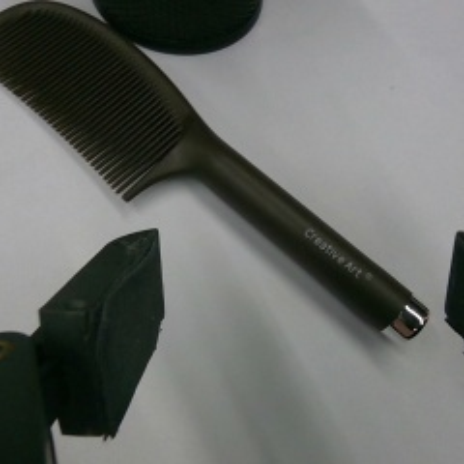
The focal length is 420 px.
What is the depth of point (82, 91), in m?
0.17
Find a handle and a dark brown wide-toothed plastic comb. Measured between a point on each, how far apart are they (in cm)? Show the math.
Handle: at (362, 285), depth ≈ 14.8 cm
Dark brown wide-toothed plastic comb: at (70, 66), depth ≈ 17.7 cm
Difference in the image plane ≈ 14.7 cm
Depth difference = 17.7 - 14.8 = 2.9 cm
Total distance = sqrt(difference in the image plane^2 + depth difference^2) = sqrt(14.7^2 + 2.9^2) = 15.0 cm
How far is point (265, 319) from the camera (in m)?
0.16
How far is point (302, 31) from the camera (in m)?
0.21
